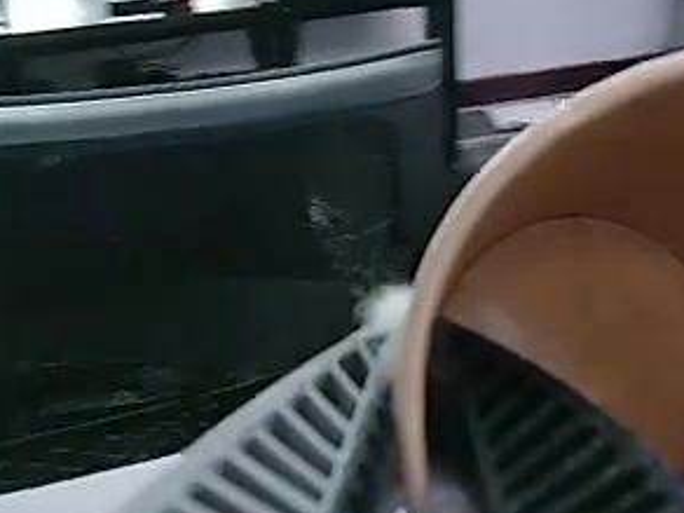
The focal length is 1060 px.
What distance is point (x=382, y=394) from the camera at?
118 millimeters

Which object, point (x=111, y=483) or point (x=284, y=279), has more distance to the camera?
point (x=284, y=279)

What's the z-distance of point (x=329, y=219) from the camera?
559 millimeters

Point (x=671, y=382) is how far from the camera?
180 millimeters

